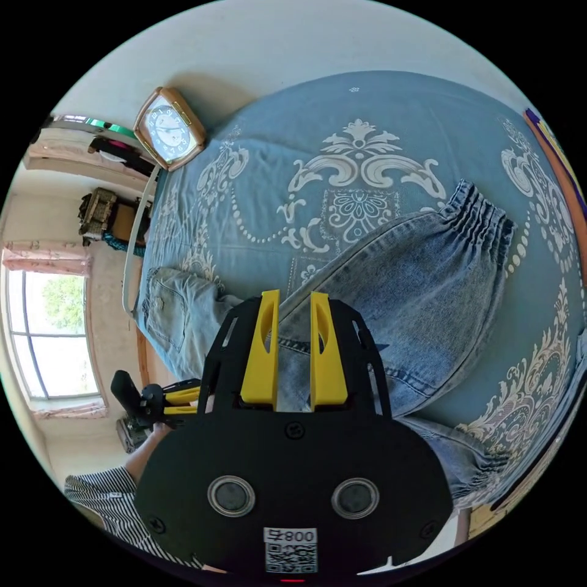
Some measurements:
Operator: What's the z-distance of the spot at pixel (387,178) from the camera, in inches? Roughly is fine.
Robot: 8 inches
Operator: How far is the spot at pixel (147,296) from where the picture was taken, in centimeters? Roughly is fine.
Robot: 48 centimeters
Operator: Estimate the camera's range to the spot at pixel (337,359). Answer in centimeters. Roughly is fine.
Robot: 7 centimeters
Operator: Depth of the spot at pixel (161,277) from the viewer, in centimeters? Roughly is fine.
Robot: 44 centimeters
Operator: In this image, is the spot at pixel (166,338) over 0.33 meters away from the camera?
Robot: yes
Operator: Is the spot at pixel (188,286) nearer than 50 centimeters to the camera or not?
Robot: yes
